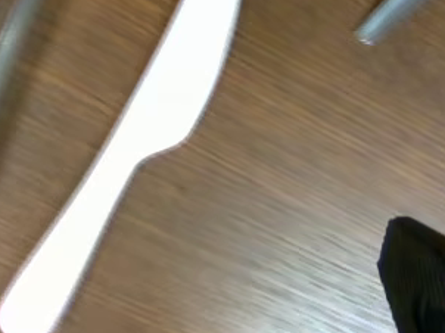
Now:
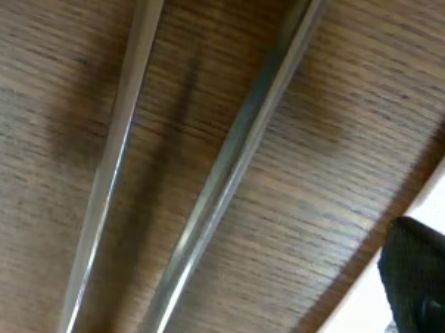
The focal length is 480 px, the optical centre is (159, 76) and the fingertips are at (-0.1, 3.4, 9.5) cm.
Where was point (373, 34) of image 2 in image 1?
out of view
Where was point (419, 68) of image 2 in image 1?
[136, 1]
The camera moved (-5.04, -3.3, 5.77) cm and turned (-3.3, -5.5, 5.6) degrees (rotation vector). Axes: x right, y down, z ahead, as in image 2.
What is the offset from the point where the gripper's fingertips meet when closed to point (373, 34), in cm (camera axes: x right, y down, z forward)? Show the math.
Same point in image 1: out of view, so can't triangulate
Depth ≈ 10.1 cm
Right of the camera = (x − centre x) × depth ÷ focal length = (373 − 159) × 10.1 ÷ 480 = 4.5 cm
Down from the camera = (y − centre y) × depth ÷ focal length = (34 − 76) × 10.1 ÷ 480 = -0.9 cm
Offset = (right, down, depth) − fingertips = (4.5, -0.9, 10.1) − (-0.1, 3.4, 9.5) = (4.6, -4.3, 0.6) cm
Would the fingertips close on that exact spot? no
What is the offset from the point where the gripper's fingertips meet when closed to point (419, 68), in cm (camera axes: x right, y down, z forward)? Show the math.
Same point in image 1: (136, 1)
Lens distortion: small
Without the rotation = (136, 1) rotated by (3.3, 5.5, -5.6) degrees = (173, -27)
Disparity in x = 173 − 419 = -246 px
Pixels from centre = 173 − 159 = 14 px
Depth = (focal length × move right − pixels from centre × move ahead) ÷ disparity = (480 × (-5.04) − 14 × 5.77) ÷ (-246) = (-2419.2 − 80.78) ÷ (-246) = -2499.98 ÷ (-246) = 10.2 cm
Right of the camera = (x − centre x) × depth ÷ focal length = (419 − 159) × 10.2 ÷ 480 = 5.5 cm
Down from the camera = (y − centre y) × depth ÷ focal length = (68 − 76) × 10.2 ÷ 480 = -0.2 cm
Offset = (right, down, depth) − fingertips = (5.5, -0.2, 10.2) − (-0.1, 3.4, 9.5) = (5.6, -3.6, 0.7) cm
Would the fingertips close on that exact spot? no
